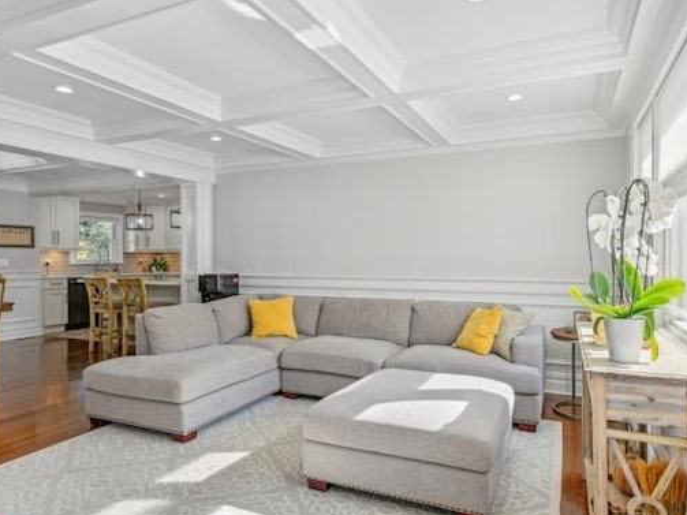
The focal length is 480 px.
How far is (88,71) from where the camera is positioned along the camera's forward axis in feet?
9.95

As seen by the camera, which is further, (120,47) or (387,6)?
(120,47)

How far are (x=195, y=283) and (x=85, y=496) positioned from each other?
384cm

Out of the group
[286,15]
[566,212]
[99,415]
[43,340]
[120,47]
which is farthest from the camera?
[43,340]

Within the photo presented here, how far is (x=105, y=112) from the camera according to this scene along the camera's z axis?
430 centimetres

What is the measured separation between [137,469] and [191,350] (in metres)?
1.36

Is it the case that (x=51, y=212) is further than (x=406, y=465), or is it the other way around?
(x=51, y=212)

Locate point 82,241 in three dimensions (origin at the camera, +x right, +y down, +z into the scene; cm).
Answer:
(-506, -32, 960)

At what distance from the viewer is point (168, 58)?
3169mm

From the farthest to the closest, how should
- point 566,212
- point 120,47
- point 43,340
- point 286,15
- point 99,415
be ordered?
point 43,340 > point 566,212 > point 99,415 > point 120,47 > point 286,15

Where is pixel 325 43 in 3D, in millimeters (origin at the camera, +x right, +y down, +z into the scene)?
(-93, -1162, 2620)

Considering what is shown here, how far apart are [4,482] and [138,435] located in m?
0.83

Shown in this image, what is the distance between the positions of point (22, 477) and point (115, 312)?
3879 millimetres

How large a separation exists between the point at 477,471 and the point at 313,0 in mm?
2349

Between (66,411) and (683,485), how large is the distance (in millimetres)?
4235

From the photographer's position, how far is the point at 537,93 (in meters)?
3.69

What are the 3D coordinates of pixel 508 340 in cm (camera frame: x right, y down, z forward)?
(135, 68, 387)

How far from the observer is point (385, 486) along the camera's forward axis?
2.44 m

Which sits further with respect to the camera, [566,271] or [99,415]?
[566,271]

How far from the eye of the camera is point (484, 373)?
11.8 ft

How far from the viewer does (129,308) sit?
21.0 ft

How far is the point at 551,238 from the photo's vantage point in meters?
4.49

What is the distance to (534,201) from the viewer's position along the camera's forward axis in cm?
455
